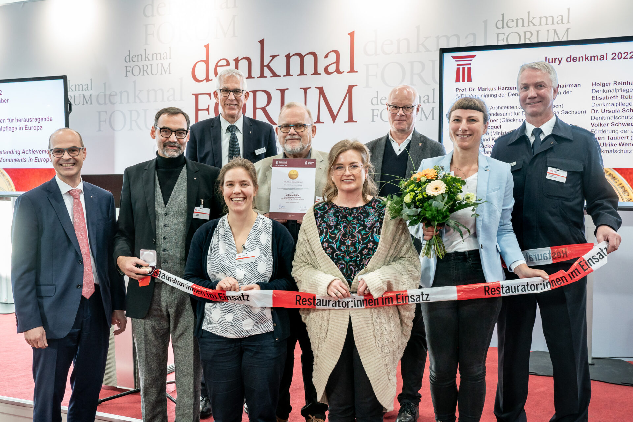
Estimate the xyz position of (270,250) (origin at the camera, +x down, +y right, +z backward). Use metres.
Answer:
(0.21, -0.25, -2.66)

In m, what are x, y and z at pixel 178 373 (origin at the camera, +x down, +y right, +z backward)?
(1.00, -0.85, -2.99)

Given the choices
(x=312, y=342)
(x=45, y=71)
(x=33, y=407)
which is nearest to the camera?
(x=312, y=342)

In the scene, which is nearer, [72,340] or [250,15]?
[72,340]

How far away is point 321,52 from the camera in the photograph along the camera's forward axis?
5.82 metres

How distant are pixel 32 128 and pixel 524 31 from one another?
6456mm

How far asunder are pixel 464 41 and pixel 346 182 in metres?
3.52

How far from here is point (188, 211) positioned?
9.70 ft

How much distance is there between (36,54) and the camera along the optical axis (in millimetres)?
7168

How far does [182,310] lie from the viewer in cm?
296

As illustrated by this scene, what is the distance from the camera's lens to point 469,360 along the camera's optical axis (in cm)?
259

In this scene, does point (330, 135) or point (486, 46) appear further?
point (330, 135)

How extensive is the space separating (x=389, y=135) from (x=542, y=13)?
2.76 m

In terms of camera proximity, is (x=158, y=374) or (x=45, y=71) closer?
(x=158, y=374)

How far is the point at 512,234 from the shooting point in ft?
9.03

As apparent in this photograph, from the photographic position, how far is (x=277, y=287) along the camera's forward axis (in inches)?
102

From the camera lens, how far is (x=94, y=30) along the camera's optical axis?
22.5 feet

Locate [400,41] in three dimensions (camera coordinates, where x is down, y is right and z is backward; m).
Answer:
(-1.93, 0.95, -5.51)

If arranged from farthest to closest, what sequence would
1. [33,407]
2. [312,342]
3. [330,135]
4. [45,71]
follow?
[45,71], [330,135], [33,407], [312,342]

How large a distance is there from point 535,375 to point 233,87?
12.4 feet

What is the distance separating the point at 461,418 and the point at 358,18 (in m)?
4.52

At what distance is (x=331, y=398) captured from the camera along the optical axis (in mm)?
2520

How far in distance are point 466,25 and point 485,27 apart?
0.66 feet
